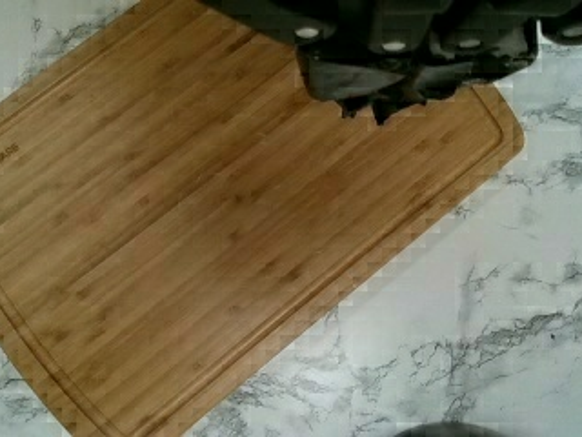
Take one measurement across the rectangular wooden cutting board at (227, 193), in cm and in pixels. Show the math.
Actual size ≈ 29.6 cm
Opposite edges: (98, 32), (322, 312)
Apparent size = √((322 - 98)² + (312 - 32)²) = 359 px
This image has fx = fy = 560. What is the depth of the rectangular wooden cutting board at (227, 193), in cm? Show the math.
Depth = focal length × actual size / apparent size = 560 × 29.6 / 359 = 46.2 cm
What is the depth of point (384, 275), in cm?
43.7
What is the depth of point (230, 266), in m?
0.43
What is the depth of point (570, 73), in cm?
46.6
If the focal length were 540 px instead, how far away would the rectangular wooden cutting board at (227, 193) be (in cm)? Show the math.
Depth = focal length × actual size / apparent size = 540 × 29.6 / 359 = 44.5 cm
